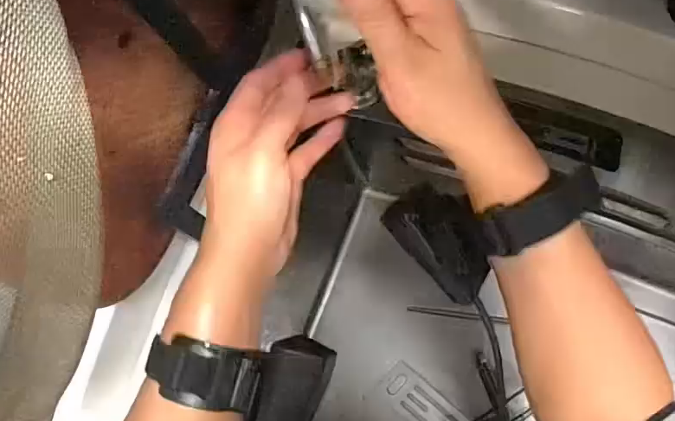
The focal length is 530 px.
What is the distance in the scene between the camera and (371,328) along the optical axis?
0.63 m

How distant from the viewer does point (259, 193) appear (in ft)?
0.89

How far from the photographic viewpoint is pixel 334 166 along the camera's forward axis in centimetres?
66.4

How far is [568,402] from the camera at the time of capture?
25.8 cm

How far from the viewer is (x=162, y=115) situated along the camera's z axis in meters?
0.35

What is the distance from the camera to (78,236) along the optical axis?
0.13m

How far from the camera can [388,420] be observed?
0.57m

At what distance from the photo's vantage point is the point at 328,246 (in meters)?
0.65

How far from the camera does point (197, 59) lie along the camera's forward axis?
0.37 m
